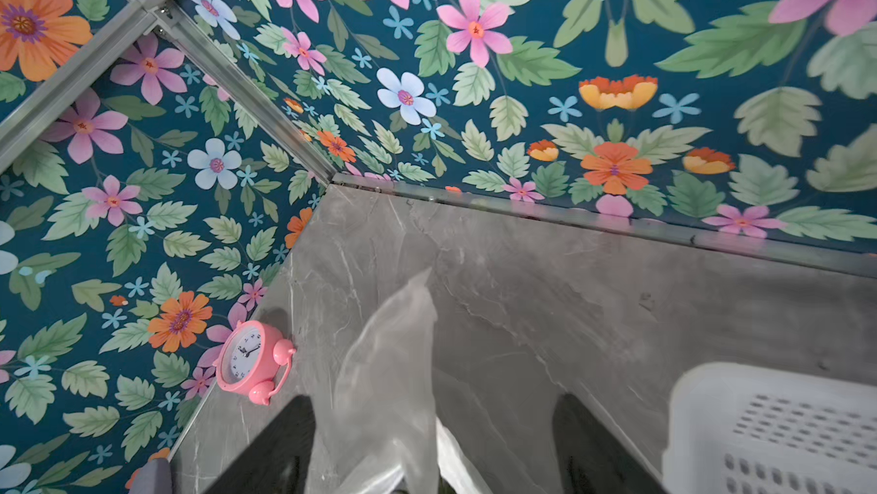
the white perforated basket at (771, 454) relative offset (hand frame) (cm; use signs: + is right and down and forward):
[27.4, 18.1, 9.7]
